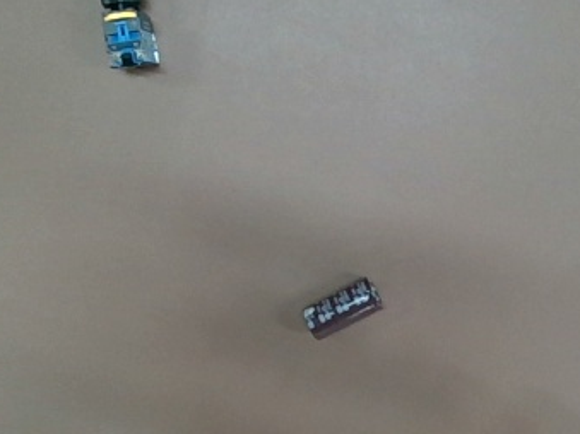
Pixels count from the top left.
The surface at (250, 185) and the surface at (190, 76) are 10 centimeters apart.
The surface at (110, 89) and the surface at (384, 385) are 34 centimeters apart.
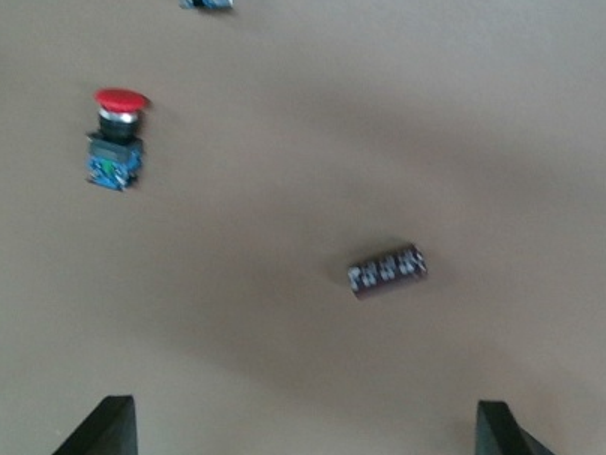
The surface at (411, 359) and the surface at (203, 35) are 33 centimeters apart.
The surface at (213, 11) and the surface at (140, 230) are 20 centimeters apart.
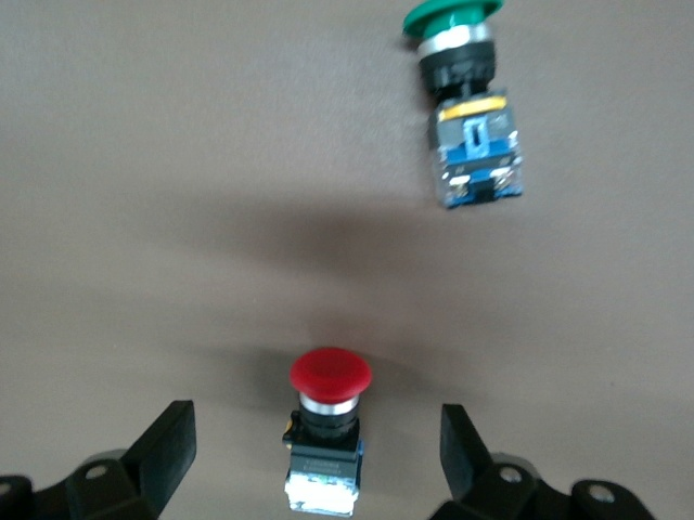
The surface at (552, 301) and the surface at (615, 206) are 5 centimeters apart.
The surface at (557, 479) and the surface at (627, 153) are 17 centimeters apart.
